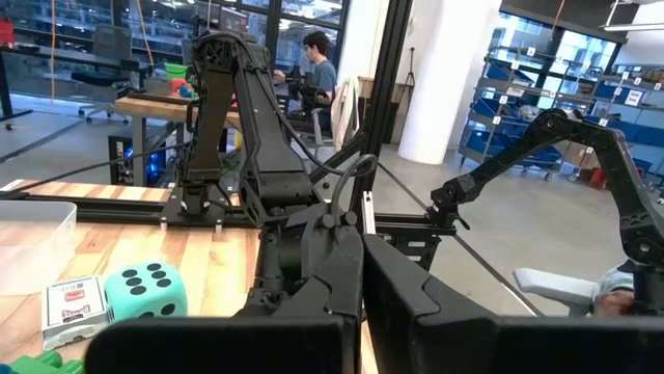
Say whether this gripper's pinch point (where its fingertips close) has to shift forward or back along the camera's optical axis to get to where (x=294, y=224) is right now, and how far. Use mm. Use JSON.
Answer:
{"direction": "forward", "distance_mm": 202}

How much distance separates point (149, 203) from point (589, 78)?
597.1 centimetres

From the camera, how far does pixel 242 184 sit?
35.9 centimetres

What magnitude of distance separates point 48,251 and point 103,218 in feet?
0.687

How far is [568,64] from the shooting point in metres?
4.755

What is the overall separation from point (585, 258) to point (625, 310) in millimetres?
2832

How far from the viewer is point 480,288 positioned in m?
2.217

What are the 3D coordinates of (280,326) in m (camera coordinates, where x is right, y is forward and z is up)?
(-0.006, 0.035, -0.014)

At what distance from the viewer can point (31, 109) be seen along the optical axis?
3.832 m

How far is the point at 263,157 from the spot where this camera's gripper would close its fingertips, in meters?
0.271

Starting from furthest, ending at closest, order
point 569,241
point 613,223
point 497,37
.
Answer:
1. point 497,37
2. point 613,223
3. point 569,241

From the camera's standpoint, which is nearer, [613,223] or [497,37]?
[613,223]

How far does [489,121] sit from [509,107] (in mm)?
338

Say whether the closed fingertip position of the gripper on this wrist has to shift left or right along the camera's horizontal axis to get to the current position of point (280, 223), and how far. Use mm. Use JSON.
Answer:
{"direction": "left", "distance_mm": 63}

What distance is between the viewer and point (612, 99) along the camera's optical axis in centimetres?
477.2

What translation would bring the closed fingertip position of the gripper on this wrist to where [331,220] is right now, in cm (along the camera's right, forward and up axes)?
(-1.2, 18.3, -0.7)

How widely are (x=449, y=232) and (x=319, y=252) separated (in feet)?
2.195

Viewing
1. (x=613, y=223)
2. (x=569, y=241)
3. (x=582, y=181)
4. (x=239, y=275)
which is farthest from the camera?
(x=582, y=181)

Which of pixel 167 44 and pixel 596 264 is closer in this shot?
pixel 596 264

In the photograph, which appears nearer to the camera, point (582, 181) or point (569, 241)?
point (569, 241)

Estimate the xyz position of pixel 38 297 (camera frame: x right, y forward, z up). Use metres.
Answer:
(-0.410, 0.462, -0.149)

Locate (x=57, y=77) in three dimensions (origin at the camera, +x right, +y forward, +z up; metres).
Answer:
(-3.199, 3.842, 1.303)

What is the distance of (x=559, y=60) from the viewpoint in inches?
186.43

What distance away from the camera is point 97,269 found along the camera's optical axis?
535mm

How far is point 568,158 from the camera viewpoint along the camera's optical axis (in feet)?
16.584

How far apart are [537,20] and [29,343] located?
5888 millimetres

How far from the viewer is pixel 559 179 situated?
5.227m
